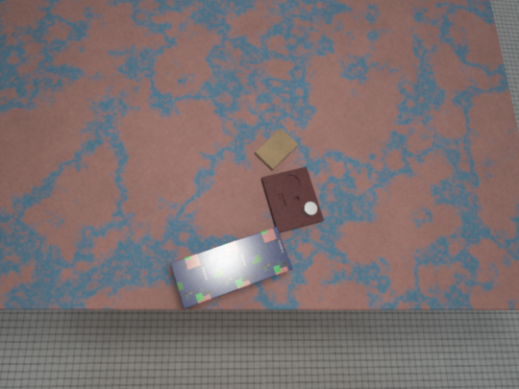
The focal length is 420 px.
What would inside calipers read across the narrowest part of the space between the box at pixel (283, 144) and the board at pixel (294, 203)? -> roughly 0.9cm
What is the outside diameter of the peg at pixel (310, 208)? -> roughly 2.1cm
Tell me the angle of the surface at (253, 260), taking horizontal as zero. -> roughly 0 degrees
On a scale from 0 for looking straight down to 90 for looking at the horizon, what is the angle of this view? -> roughly 15 degrees
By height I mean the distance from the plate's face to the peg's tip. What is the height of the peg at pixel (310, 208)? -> roughly 2.1cm
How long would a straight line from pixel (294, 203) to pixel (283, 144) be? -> roughly 10.2cm
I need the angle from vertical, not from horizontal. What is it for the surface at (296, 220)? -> roughly 90 degrees
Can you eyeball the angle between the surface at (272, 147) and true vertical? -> roughly 90 degrees
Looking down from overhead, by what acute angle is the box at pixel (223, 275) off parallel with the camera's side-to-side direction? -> roughly 20 degrees
